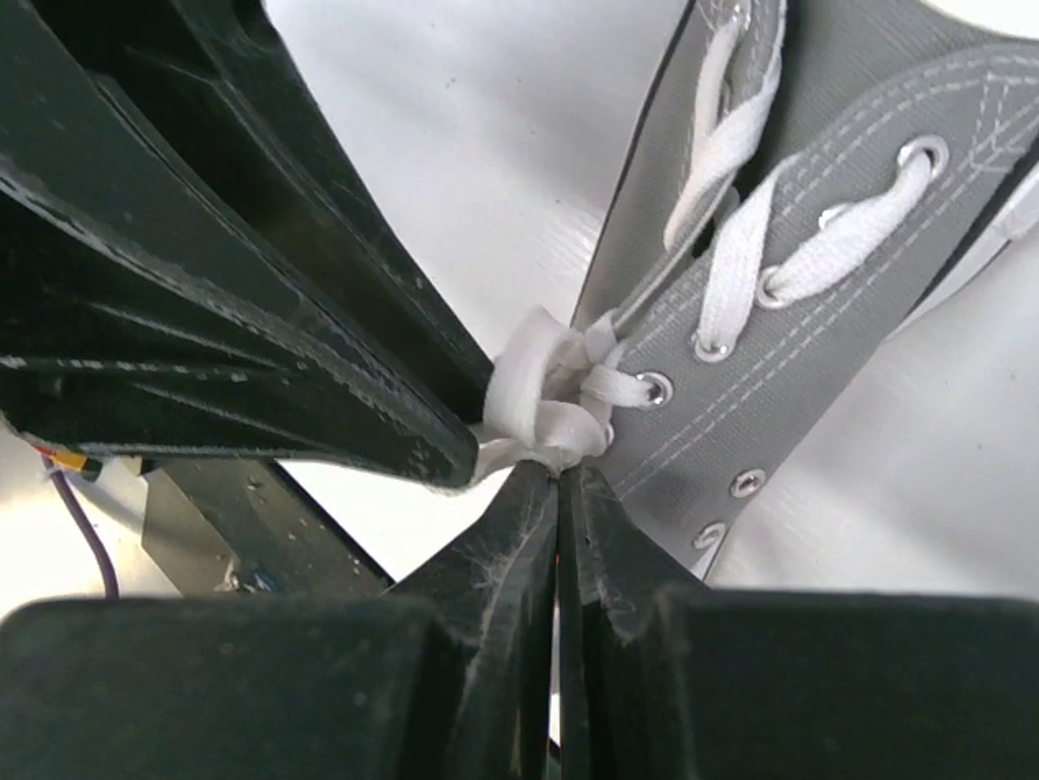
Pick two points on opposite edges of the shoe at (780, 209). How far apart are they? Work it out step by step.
Physical size ≈ 7.9 cm
Edge pixels: (637, 132), (942, 296)
Size in pixels = √((942 − 637)² + (296 − 132)²) = 346 px
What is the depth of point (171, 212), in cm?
9.5
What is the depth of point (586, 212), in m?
0.214
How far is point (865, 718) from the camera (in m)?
0.030
